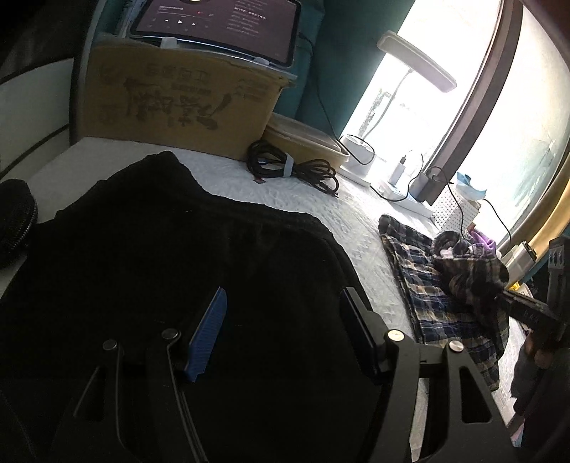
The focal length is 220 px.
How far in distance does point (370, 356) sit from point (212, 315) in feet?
0.228

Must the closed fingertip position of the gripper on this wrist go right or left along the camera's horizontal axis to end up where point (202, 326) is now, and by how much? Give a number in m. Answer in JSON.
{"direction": "left", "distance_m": 0.033}

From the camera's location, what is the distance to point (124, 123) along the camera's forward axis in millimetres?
197

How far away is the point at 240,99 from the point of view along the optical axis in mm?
222

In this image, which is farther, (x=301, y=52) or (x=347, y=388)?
(x=301, y=52)

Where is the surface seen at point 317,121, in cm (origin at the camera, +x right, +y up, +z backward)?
(6.4, 22.2, -37.7)

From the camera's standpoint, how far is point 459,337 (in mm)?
190

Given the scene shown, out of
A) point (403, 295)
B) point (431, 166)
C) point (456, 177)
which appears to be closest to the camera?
point (403, 295)

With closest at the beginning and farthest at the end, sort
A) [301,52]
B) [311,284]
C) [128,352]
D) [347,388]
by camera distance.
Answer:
[128,352] < [347,388] < [311,284] < [301,52]

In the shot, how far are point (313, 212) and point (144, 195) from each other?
0.193m

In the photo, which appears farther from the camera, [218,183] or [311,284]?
[218,183]

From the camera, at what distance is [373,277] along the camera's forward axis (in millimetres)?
229

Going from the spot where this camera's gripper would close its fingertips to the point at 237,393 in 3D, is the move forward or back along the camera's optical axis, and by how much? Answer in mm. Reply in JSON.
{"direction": "back", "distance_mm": 33}

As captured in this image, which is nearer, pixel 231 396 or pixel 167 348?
pixel 167 348

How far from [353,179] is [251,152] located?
0.251 meters

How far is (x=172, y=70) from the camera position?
0.562ft

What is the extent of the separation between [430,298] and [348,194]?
216mm

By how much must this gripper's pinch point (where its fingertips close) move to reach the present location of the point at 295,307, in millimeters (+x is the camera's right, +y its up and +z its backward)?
(8, -15, -19)

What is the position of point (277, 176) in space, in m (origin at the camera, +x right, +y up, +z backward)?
(-0.009, 0.083, -0.296)

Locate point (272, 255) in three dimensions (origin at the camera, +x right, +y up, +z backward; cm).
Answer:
(-0.9, -1.4, -17.1)

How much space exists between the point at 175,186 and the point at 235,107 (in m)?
0.139

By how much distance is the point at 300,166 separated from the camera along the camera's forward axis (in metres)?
0.307

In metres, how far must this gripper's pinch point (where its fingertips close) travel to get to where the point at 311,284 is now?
0.044

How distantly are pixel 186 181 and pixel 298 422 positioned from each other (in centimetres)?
19.3

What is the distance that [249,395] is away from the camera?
0.325 feet

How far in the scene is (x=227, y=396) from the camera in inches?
3.71

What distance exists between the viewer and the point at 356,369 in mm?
133
